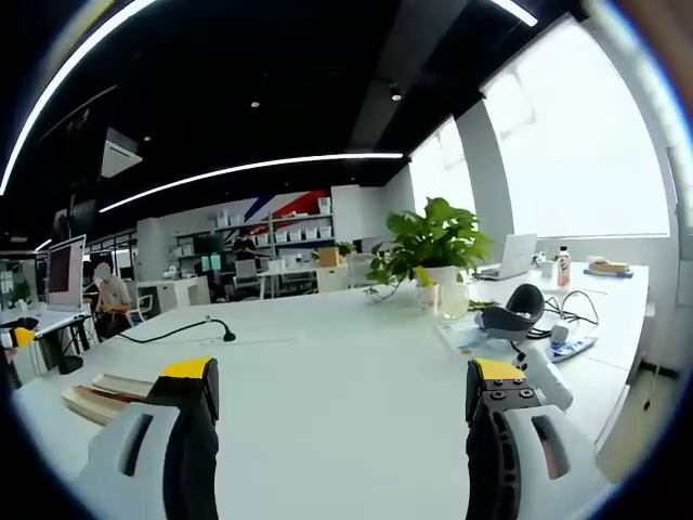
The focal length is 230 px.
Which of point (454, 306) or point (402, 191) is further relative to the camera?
point (402, 191)

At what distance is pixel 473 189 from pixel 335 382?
2.791 m

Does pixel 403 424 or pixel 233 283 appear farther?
pixel 233 283

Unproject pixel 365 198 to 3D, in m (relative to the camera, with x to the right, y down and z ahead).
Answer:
(0.505, -1.430, 5.274)

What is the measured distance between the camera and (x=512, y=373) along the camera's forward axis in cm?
7.5

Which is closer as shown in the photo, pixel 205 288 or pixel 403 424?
pixel 403 424

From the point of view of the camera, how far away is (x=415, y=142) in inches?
138.94

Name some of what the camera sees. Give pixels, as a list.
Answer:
- case (103,395)

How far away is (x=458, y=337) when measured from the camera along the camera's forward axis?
433 millimetres

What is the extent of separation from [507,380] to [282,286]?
4132 millimetres

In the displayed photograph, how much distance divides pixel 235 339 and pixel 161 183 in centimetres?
456.8

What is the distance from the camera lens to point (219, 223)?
470.4 cm

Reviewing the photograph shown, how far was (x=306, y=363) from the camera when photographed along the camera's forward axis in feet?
1.372

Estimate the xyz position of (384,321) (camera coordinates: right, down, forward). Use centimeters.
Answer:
(11.8, 17.9, 63.6)

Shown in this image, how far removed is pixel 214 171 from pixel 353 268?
313.1 cm

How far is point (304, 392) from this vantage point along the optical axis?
0.315m

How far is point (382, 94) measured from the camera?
2247 mm

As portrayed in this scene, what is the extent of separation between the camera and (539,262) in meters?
0.907
